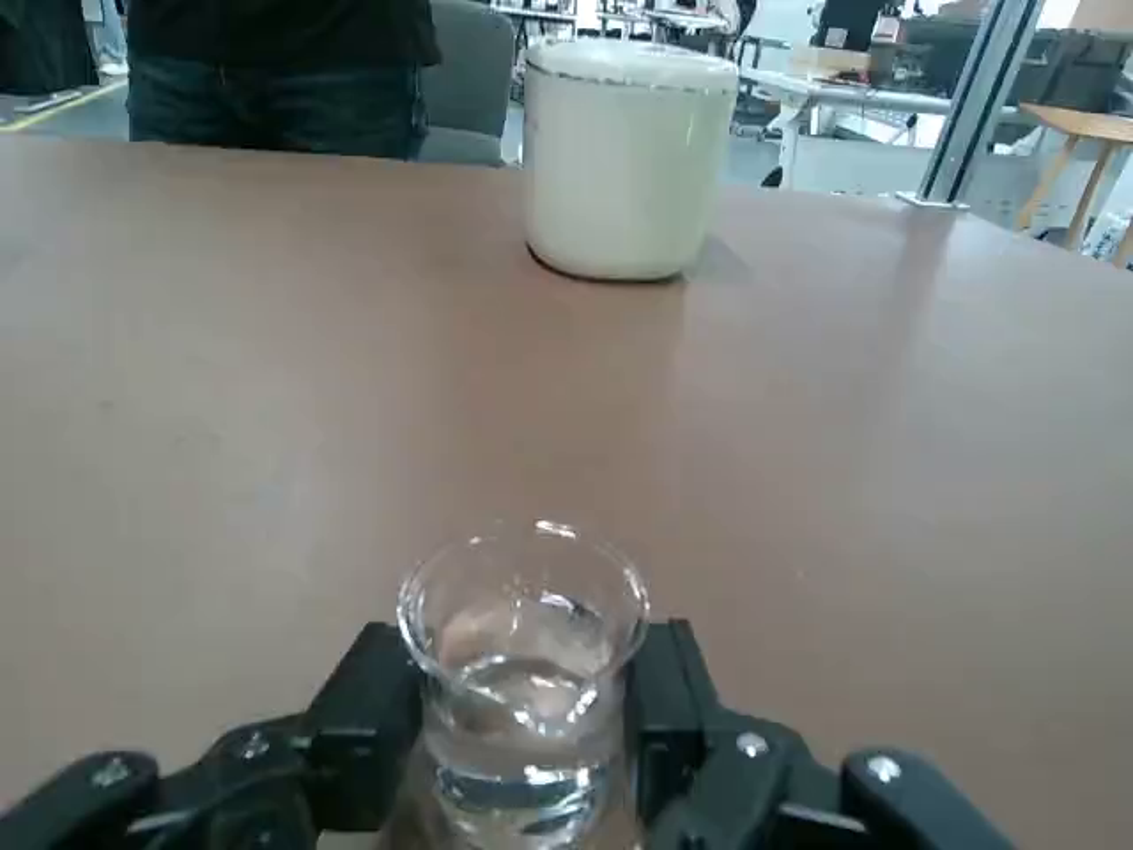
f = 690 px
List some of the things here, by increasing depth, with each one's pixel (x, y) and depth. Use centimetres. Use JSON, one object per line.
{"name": "metal post", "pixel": [1002, 41], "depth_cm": 69.8}
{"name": "gray chair", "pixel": [466, 96], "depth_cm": 144.6}
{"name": "wooden stool", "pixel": [1093, 124], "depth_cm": 199.9}

